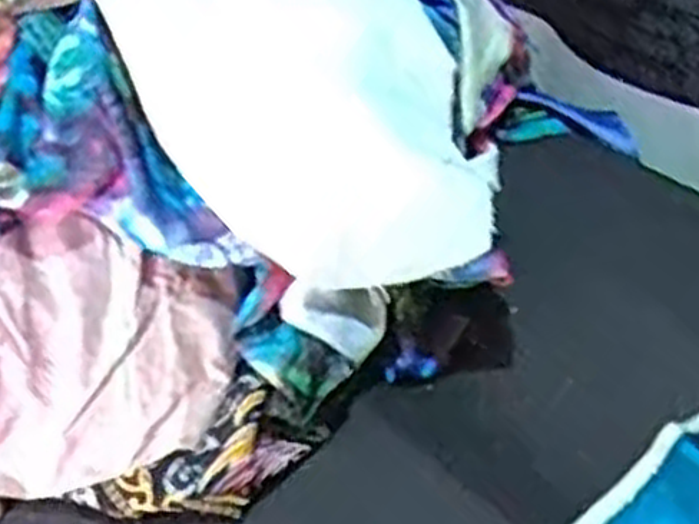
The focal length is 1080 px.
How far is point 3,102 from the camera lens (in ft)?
1.754

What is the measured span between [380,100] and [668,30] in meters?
0.310

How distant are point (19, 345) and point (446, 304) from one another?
23.0 cm

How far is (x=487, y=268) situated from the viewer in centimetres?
54.6

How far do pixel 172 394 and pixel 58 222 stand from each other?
0.335 ft

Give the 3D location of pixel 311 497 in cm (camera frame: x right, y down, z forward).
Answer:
(-1.8, 11.1, 51.8)

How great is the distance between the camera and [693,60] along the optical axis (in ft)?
2.564

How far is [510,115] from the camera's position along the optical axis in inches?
27.72

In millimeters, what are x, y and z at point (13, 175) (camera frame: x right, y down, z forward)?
(-163, -42, 515)

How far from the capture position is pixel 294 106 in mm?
596

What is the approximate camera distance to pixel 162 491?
499 millimetres

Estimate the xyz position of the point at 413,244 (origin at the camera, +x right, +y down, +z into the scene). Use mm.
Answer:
(31, -9, 537)

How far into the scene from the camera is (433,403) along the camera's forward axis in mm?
575

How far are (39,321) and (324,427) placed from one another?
14.9cm

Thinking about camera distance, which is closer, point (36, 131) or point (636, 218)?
point (36, 131)

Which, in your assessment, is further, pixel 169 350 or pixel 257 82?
pixel 257 82

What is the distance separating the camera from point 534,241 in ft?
2.118

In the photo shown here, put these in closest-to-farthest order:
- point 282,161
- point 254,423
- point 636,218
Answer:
point 254,423 → point 282,161 → point 636,218

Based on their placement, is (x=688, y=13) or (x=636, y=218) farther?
(x=688, y=13)

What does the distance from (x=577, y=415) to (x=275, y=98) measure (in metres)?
0.239

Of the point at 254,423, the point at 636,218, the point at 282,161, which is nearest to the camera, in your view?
the point at 254,423

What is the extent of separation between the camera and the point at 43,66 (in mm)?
549

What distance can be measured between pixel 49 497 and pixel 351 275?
0.589 feet
